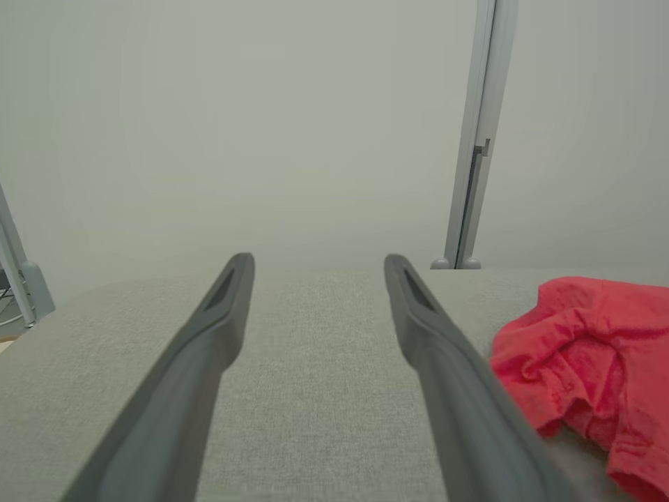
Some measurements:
the spot at (x=157, y=83) camera distance: 24 inches
the spot at (x=562, y=406) distance from viewpoint: 8 inches
measured depth of the spot at (x=294, y=216): 29 inches
camera-nearest of the spot at (x=365, y=408) and the spot at (x=657, y=423): the spot at (x=657, y=423)
the spot at (x=47, y=408) camera distance: 10 inches
